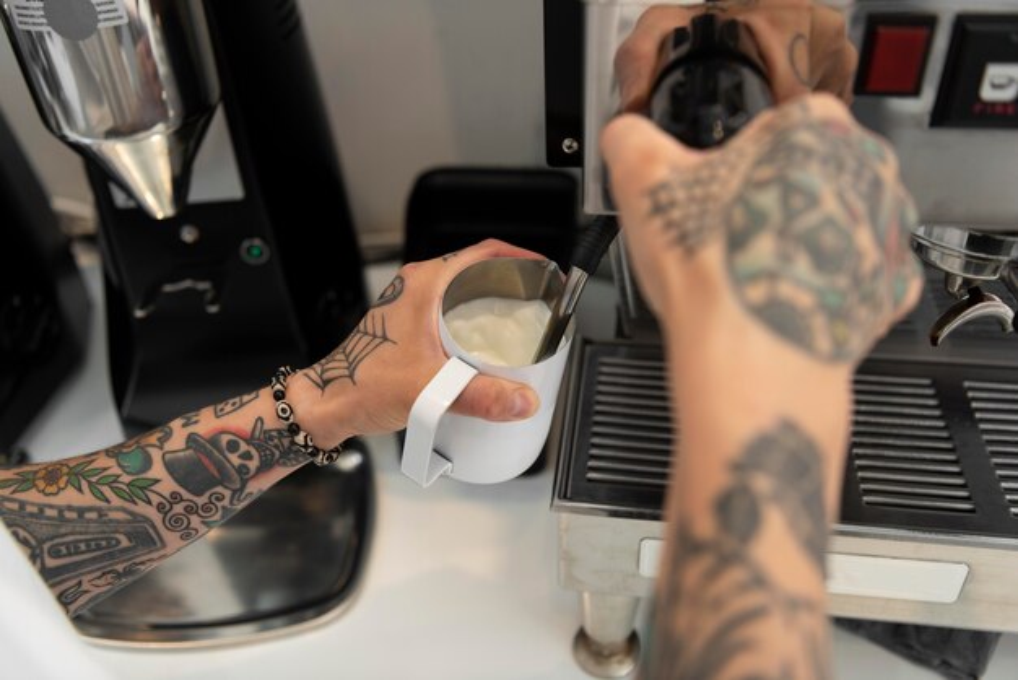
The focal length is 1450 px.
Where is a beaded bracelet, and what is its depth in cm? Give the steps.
Position in the image: (293, 425)
Opposite edges: (272, 376), (324, 464)
Span in the image = sqrt((324 - 272)^2 + (464 - 376)^2) = 102 px
Real span: about 6.6 cm
Distance from the camera = focal length * real span / span in the image = 1450 * 6.6 / 102 = 93.8 cm
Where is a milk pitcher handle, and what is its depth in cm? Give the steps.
Position in the image: (428, 422)
Opposite edges: (413, 480), (454, 357)
Span in the image = sqrt((454 - 413)^2 + (480 - 357)^2) = 130 px
Real span: about 7.1 cm
Distance from the camera = focal length * real span / span in the image = 1450 * 7.1 / 130 = 79.2 cm
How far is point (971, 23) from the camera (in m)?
0.723
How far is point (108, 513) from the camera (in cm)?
95.4
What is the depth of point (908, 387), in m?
0.955
